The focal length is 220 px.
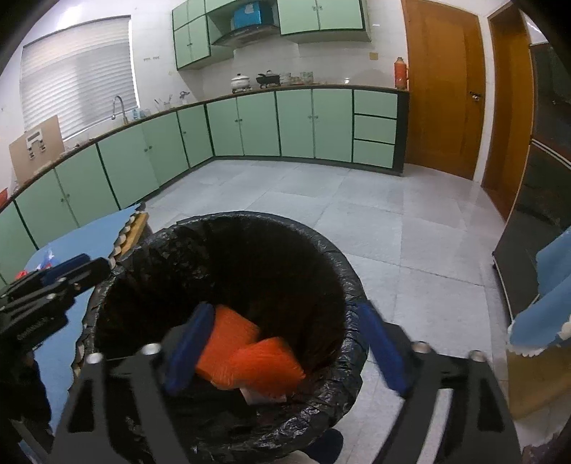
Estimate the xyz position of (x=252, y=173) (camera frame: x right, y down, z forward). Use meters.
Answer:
(-0.313, -0.554, 2.023)

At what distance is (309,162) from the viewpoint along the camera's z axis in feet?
6.946

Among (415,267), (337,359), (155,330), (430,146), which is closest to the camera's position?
(337,359)

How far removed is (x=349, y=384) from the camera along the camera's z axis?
0.133 metres

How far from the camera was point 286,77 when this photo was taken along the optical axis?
1786 millimetres

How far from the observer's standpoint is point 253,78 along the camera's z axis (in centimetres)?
227.1

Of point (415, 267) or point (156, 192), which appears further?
point (156, 192)

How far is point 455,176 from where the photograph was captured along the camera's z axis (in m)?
1.814

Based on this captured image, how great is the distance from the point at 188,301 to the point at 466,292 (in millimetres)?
1085

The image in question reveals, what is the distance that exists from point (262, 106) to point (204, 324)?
2264 mm

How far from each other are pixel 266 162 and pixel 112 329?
2.215 m

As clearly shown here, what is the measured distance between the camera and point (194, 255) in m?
0.334

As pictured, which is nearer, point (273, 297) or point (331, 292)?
point (331, 292)

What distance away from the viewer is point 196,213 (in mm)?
1490

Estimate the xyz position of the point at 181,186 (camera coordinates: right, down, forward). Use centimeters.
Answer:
(-101.9, -45.7, 198.8)

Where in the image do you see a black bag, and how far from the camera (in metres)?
(343, 272), 0.230 metres

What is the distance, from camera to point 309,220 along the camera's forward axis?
1286 millimetres

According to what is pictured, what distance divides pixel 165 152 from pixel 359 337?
7.650 feet
